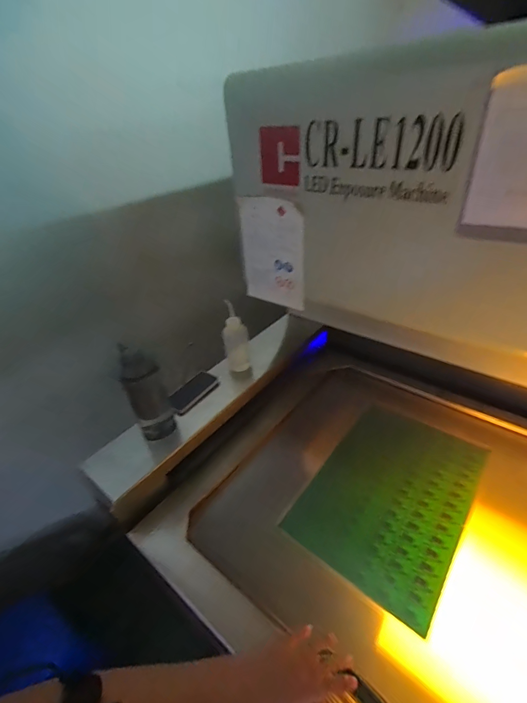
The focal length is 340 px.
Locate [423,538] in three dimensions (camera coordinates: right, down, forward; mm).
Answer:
(333, 389, 705)

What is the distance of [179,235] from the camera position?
1128 mm

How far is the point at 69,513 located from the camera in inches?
48.56

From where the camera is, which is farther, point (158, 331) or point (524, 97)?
point (158, 331)

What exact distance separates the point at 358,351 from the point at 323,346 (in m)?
0.124

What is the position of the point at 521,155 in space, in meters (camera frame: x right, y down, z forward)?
(0.382, -0.290, 0.503)

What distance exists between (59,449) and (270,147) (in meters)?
1.037

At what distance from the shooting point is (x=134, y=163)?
87.4 centimetres

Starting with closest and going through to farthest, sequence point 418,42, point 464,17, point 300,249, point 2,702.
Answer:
point 2,702 < point 418,42 < point 300,249 < point 464,17

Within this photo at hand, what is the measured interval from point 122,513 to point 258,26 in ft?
4.907

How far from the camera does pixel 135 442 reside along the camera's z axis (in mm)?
817

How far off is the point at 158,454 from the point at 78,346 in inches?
14.84

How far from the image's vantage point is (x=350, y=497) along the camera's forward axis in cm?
78.8

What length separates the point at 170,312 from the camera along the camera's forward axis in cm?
131.9

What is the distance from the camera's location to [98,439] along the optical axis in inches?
44.84

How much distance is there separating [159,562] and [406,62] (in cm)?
100.8

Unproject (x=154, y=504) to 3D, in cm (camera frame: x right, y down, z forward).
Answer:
(-25.0, 35.1, 77.8)

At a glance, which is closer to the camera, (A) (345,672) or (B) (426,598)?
(A) (345,672)

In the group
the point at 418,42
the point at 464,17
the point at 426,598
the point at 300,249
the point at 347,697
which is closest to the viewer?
the point at 347,697

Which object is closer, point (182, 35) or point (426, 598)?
point (426, 598)

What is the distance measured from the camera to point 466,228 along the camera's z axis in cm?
61.2

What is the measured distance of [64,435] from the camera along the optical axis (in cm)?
103.6

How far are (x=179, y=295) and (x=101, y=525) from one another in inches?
37.73
